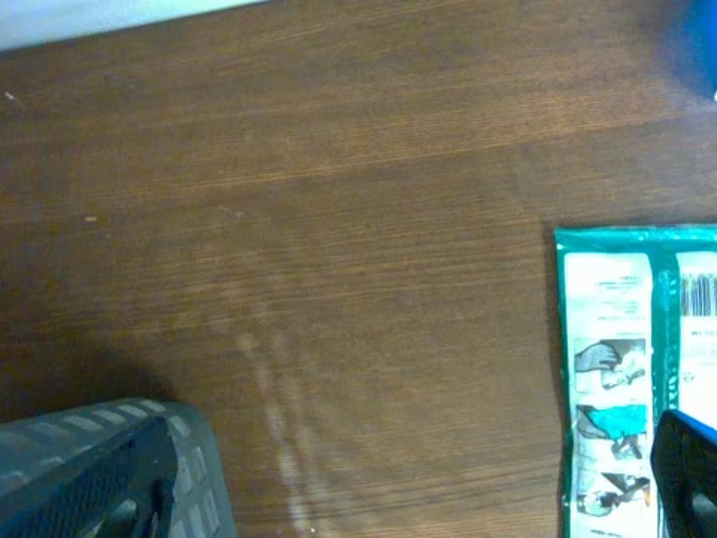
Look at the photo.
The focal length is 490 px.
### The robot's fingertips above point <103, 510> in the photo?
Yes.

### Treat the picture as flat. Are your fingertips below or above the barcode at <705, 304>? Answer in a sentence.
The fingertips appear below the barcode at <705, 304> in the picture.

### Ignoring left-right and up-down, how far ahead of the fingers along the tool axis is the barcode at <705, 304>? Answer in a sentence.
Moving straight along its axis, the tool tip reaches the level of the barcode at <705, 304> after 9 inches.

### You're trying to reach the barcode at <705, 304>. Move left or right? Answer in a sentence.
Horizontally, the barcode at <705, 304> is offset from the gripper to the right.

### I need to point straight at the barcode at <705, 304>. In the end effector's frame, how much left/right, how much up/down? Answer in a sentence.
Aligning the claw with the barcode at <705, 304> in gripper coordinates takes 8 inches to the right and 4 inches down.

